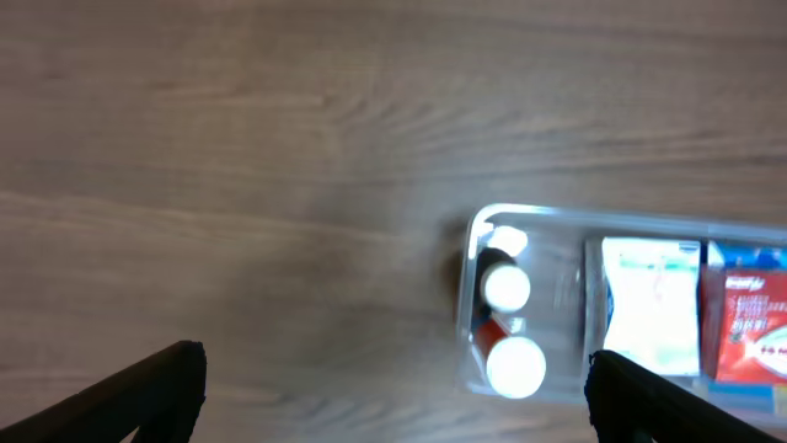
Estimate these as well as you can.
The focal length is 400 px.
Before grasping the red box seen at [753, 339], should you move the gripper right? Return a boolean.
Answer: True
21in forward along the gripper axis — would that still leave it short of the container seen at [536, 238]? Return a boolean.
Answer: False
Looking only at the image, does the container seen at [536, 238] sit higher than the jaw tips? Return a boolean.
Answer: True.
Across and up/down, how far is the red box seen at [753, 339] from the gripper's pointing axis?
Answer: Right: 271mm, then down: 139mm.
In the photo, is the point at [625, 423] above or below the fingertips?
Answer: Below.
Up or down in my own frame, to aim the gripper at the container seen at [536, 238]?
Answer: Down.
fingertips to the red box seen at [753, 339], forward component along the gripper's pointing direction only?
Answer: 160mm.
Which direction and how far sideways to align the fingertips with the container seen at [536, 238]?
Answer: Right: 132mm.
